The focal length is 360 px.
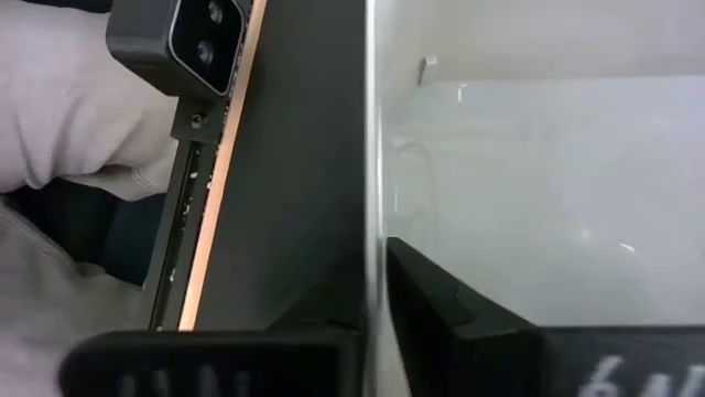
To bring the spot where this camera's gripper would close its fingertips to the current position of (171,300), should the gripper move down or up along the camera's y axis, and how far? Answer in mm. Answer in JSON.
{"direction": "down", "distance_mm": 30}

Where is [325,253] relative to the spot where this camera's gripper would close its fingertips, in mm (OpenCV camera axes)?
(-22, 7, 60)

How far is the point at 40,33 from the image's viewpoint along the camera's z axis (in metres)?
0.374

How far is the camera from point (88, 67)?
1.217ft

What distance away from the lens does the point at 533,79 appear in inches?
6.52

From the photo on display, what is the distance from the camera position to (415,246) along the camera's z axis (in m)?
0.160

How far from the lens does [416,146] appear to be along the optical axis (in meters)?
0.166

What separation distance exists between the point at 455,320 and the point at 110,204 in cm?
56.8

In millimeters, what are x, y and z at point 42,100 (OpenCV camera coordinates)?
(-324, -102, 377)

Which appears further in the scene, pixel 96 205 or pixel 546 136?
pixel 96 205

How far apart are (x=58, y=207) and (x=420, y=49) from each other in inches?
21.71

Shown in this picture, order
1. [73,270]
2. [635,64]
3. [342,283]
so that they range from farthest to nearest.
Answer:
[73,270] > [635,64] > [342,283]

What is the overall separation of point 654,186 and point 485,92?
0.084 metres

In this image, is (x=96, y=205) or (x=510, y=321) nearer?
(x=510, y=321)

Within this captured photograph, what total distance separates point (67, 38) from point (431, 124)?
0.413 m

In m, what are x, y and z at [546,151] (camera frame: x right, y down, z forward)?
(0.089, -0.021, 0.161)

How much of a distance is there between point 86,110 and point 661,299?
0.492m

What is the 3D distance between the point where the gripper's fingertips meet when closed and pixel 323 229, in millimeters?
66

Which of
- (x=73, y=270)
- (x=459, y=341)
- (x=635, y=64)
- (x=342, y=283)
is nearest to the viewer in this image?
(x=459, y=341)

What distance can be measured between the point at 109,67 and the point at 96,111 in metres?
0.049

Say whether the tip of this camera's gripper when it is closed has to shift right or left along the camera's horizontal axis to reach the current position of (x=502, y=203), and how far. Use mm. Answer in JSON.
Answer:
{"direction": "right", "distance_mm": 58}

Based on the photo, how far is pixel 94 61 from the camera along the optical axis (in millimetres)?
371

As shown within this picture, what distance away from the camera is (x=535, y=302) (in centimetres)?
15.4

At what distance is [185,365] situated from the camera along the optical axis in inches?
1.41

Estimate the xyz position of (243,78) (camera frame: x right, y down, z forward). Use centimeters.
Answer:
(-5.3, -6.0, 18.1)

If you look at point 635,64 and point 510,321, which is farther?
point 635,64

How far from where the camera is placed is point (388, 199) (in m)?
0.164
